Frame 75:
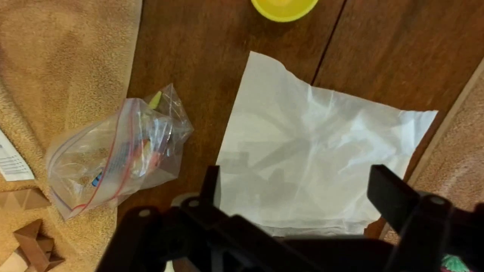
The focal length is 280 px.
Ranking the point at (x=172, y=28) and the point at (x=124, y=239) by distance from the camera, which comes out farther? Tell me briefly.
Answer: The point at (x=172, y=28), by depth.
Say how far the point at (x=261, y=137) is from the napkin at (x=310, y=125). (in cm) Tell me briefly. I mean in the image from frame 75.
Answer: Best guess: 5.3 centimeters.
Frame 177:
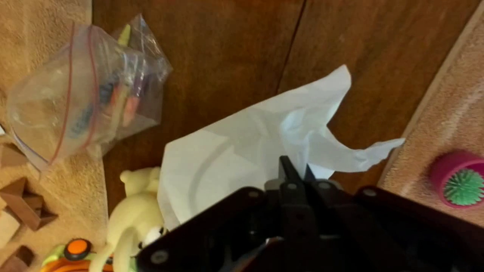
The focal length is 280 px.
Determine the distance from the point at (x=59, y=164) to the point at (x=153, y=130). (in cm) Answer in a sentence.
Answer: It's about 10.7 centimeters.
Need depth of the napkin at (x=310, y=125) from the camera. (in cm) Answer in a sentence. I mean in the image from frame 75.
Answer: It's roughly 28.7 centimeters from the lens.
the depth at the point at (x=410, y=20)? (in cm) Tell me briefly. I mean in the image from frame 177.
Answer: Looks like 24.0 centimeters.
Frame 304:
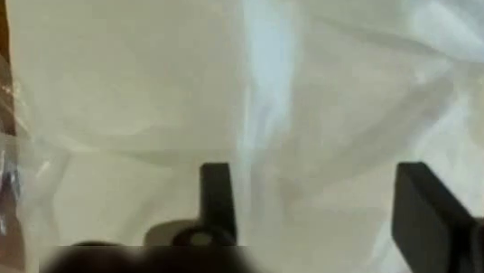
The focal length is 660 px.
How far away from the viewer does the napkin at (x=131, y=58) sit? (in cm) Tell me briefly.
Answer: Approximately 21.8 centimeters.
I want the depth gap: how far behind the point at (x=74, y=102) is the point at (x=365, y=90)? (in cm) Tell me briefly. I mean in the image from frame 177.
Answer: About 8.3 centimeters.
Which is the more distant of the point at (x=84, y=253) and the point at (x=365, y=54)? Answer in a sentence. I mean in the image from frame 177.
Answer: The point at (x=84, y=253) is farther.
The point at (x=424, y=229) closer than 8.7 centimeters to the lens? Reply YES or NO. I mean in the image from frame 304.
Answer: NO
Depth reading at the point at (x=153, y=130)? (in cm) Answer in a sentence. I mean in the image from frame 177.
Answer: It's about 29.7 centimeters away.
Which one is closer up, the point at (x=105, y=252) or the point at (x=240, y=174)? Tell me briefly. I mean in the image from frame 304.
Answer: the point at (x=105, y=252)
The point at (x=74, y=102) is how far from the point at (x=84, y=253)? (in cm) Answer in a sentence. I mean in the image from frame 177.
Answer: I'd say 26.8 centimeters.
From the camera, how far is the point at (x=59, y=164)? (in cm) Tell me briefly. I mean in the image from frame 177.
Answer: Maybe 29.6 centimeters.
